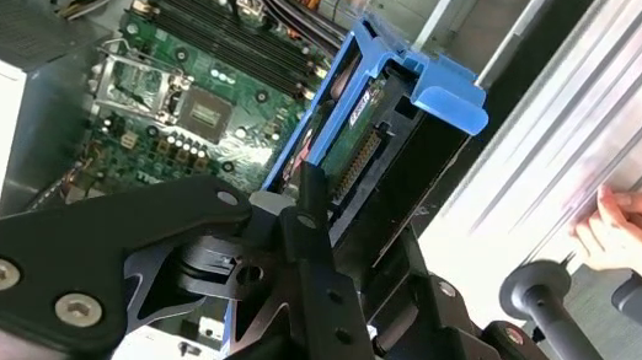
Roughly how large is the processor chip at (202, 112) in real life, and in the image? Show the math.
True span ≈ 4.3 cm
Edges: (182, 103), (227, 125)
Span in pixels = √((227 - 182)² + (125 - 103)²) = 50 px
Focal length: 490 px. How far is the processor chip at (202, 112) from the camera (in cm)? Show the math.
Depth = focal length · true span / span in pixels = 490 · 4.3 / 50 = 42.1 cm
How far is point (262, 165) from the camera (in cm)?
46.0
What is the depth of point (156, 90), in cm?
42.0
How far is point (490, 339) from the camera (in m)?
0.11
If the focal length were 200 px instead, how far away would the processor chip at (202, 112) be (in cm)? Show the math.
Depth = focal length · true span / span in pixels = 200 · 4.3 / 50 = 17.2 cm
